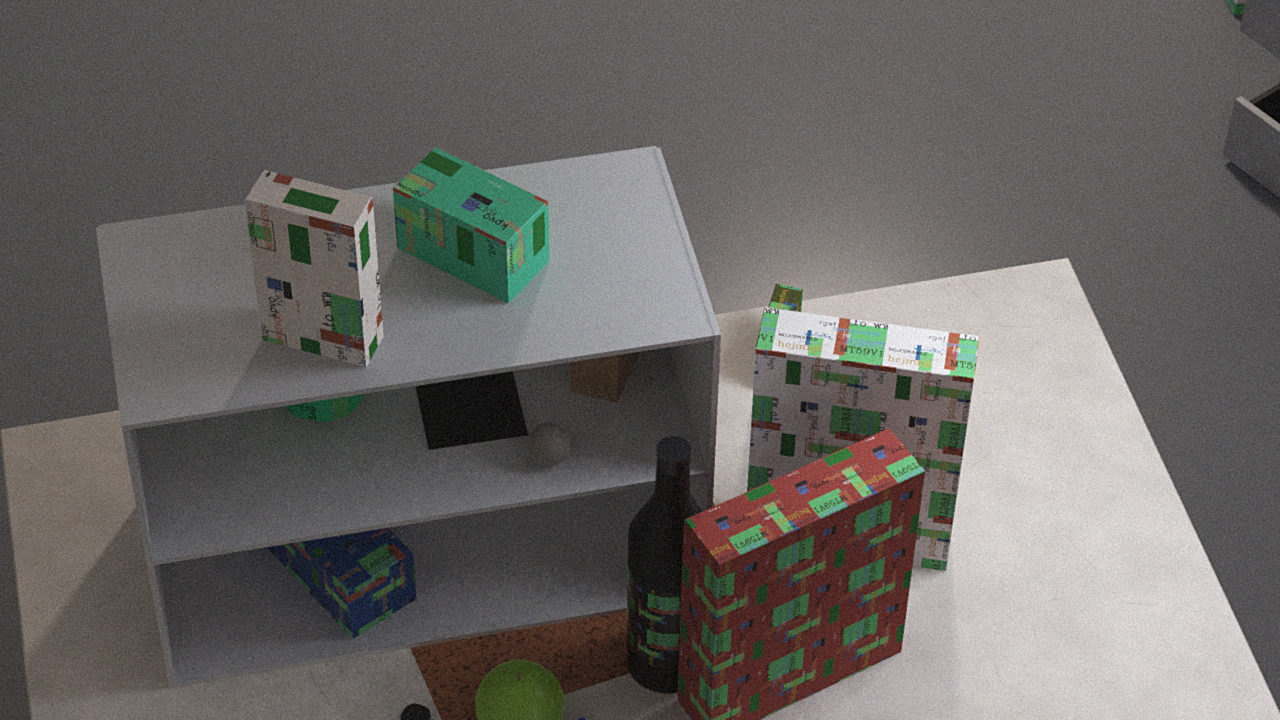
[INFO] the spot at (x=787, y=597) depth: 8.2 feet
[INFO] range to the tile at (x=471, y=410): 8.6 feet
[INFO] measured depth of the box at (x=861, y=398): 8.5 feet
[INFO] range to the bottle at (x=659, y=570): 8.2 feet
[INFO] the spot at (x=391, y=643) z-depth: 8.8 feet
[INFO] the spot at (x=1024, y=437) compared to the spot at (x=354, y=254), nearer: the spot at (x=354, y=254)
